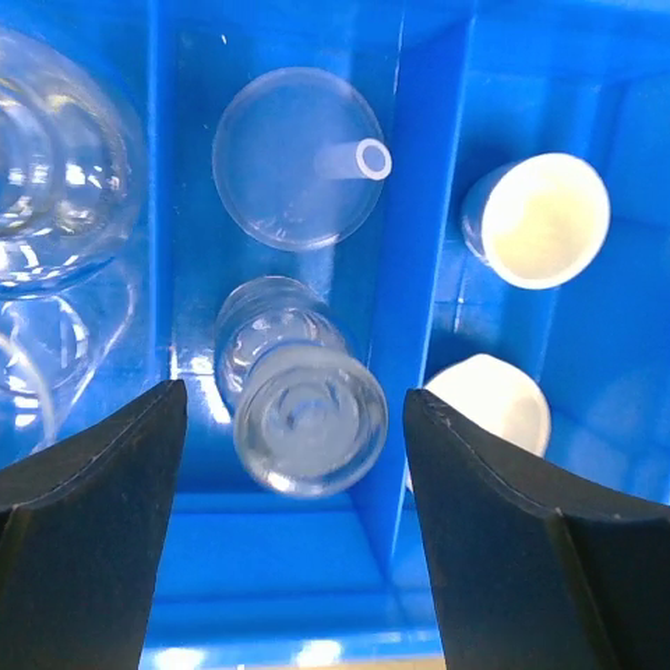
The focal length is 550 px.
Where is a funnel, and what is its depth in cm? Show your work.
Pixel: (298, 157)
Endpoints: (248, 83), (349, 234)
Apparent size = sqrt((349 - 248)**2 + (234 - 83)**2) = 182 px
Real size ~ 6.5 cm
Distance = focal length * real size / apparent size = 550 * 6.5 / 182 = 19.6 cm
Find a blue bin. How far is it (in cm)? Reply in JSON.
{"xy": [426, 279], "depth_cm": 16.6}
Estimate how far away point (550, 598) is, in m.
0.063
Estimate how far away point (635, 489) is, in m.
0.186
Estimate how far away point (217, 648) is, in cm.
16.0
